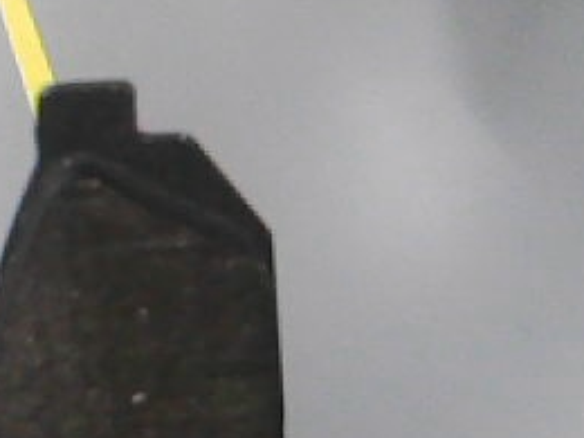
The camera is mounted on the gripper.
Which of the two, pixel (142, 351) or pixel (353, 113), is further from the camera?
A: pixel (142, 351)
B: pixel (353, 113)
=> B: pixel (353, 113)
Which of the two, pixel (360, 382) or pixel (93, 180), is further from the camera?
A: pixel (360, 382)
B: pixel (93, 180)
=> A: pixel (360, 382)
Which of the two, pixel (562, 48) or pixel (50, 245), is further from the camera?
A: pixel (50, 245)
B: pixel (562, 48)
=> B: pixel (562, 48)
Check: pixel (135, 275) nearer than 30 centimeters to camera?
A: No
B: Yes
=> B: Yes
